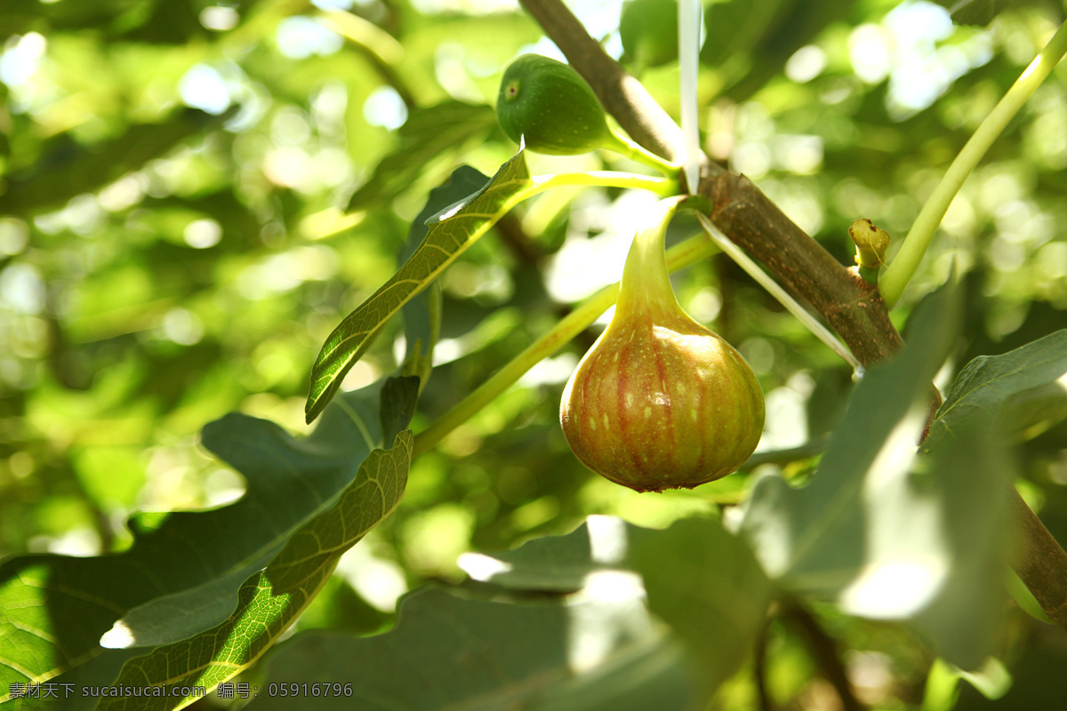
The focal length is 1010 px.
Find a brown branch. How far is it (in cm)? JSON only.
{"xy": [802, 267], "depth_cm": 24.4}
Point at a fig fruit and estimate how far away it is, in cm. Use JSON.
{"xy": [661, 386], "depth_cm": 21.8}
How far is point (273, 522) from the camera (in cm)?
28.7
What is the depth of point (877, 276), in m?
0.243
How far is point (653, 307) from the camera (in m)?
0.234
